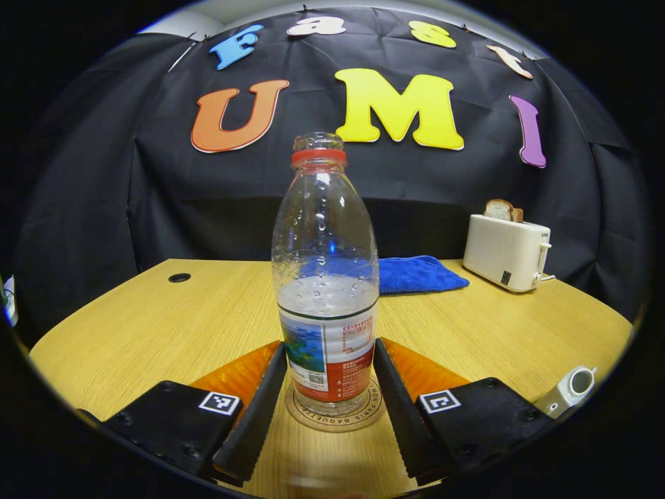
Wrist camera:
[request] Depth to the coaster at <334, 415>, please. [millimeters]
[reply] 125
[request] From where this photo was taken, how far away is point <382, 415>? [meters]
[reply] 0.124
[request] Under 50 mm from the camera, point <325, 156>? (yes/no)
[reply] no
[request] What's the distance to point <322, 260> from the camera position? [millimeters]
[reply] 101
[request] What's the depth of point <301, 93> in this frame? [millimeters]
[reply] 459
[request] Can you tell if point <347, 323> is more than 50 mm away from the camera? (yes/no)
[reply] yes
